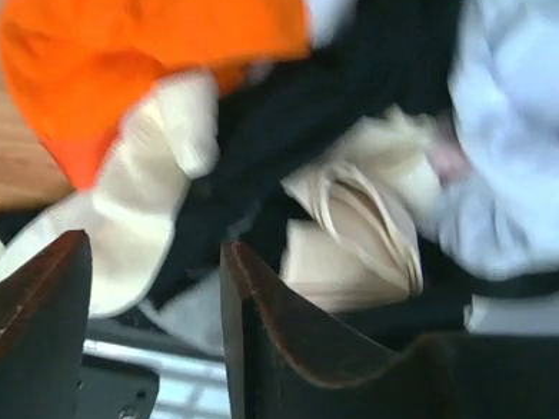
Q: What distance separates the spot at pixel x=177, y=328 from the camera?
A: 0.291 m.
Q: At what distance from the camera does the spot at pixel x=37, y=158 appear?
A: 0.287 m.
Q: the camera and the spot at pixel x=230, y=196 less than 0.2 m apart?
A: No.
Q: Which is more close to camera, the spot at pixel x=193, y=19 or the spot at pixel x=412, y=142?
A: The spot at pixel x=193, y=19.
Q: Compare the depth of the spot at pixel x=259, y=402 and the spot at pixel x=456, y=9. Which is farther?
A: The spot at pixel x=456, y=9.
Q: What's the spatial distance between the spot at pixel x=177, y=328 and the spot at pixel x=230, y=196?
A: 0.080 m.
